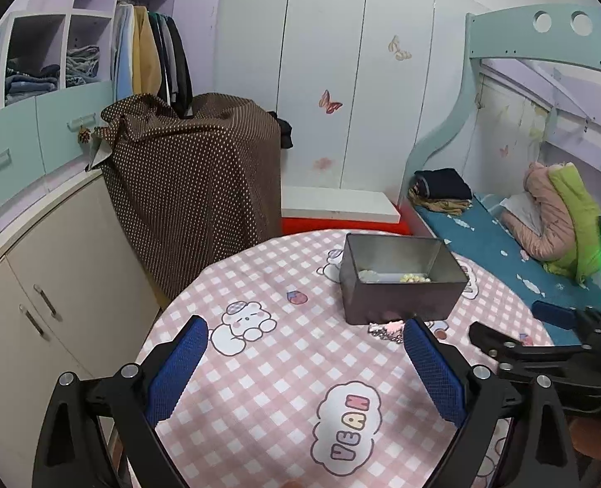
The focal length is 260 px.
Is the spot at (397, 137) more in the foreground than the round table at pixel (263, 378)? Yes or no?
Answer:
No
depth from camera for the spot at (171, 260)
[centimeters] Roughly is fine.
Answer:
~82 centimeters
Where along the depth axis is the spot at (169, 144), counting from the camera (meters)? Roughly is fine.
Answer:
~0.59 meters
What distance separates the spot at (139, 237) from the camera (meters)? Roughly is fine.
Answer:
~0.77 meters
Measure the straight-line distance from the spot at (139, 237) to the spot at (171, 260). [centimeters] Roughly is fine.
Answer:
~15 centimeters
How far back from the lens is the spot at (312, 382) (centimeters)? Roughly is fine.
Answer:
~22 centimeters
